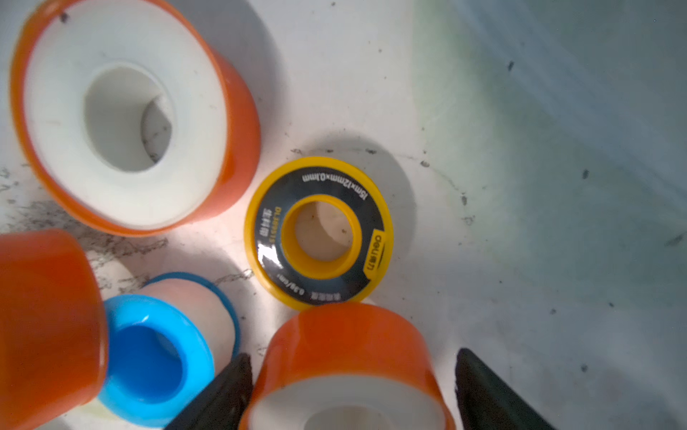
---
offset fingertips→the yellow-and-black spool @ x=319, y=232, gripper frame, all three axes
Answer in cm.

Left: 1.3cm / up: 3.6cm / forward: 3.1cm

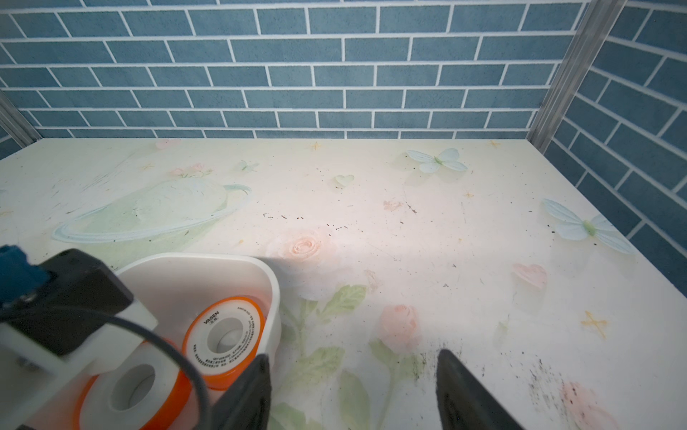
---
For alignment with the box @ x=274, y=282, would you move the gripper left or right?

Left

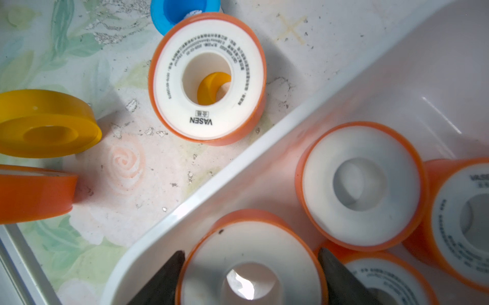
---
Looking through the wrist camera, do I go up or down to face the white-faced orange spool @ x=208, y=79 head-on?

Up

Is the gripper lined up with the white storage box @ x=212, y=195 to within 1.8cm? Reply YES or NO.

NO

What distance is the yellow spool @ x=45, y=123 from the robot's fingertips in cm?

15.5cm

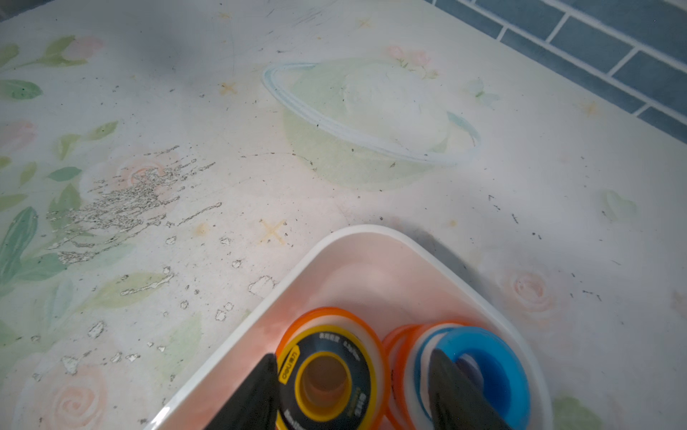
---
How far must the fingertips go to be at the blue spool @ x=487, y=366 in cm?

9.6cm

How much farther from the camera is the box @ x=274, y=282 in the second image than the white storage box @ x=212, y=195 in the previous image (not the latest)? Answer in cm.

13.2cm

